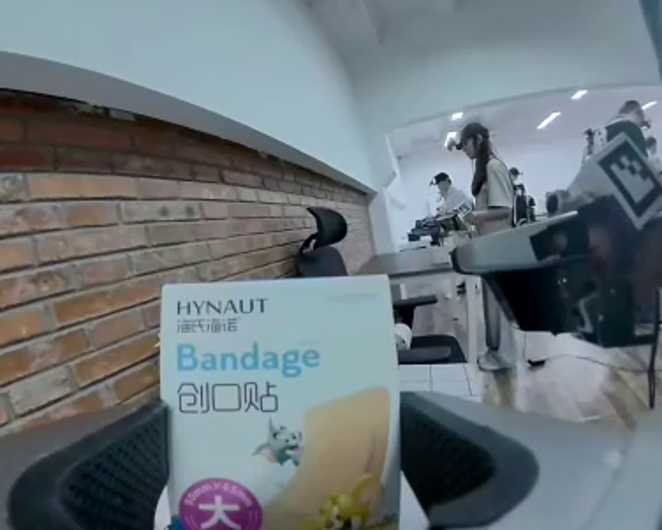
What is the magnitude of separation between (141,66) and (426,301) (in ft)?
4.651

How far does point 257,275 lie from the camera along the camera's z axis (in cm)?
88.4

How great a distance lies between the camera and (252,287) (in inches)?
3.34

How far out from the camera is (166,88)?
0.431 m

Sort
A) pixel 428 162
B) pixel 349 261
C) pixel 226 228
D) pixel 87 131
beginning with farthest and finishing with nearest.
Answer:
pixel 428 162
pixel 349 261
pixel 226 228
pixel 87 131

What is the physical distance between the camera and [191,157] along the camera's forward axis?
0.652 metres

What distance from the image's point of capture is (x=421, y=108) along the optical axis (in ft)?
8.290

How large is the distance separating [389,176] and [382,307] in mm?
2965

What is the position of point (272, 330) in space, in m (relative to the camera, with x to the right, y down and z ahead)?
(-0.018, 0.021, 0.082)

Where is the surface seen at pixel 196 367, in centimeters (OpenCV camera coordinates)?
(-4.1, 3.3, 7.3)

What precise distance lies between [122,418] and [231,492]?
42 millimetres

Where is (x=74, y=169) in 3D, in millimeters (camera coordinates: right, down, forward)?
(-481, -191, 352)

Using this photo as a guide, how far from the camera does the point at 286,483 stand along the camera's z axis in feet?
0.226

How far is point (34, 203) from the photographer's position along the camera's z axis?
280 millimetres

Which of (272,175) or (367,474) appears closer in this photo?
(367,474)

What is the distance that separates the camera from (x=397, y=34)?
2.446m

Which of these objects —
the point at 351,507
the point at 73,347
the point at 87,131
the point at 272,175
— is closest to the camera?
the point at 351,507

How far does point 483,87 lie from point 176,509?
329.0 centimetres

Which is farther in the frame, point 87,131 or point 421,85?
point 421,85

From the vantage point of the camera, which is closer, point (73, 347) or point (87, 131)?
point (73, 347)

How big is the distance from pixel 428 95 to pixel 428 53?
0.500 metres

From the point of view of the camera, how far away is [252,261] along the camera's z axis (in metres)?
0.865

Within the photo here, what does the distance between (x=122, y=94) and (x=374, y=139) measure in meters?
2.702
